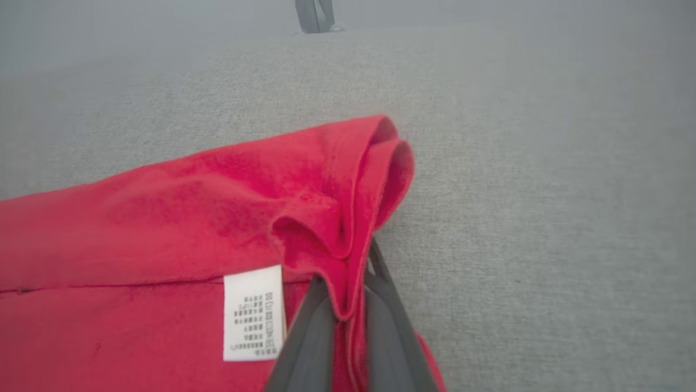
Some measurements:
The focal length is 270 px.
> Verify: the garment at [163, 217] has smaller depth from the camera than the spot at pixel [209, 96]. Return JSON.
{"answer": true}
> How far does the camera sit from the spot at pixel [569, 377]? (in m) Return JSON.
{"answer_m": 0.095}
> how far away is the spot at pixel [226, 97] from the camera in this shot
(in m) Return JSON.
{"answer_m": 0.208}
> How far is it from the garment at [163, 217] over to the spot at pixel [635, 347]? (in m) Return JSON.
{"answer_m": 0.215}
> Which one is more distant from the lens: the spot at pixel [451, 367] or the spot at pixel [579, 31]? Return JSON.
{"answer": "spot at pixel [579, 31]"}
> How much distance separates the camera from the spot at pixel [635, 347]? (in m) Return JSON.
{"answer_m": 0.097}
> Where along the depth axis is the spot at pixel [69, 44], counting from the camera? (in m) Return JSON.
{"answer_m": 0.593}
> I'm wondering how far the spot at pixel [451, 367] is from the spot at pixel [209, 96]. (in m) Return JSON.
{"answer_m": 0.242}
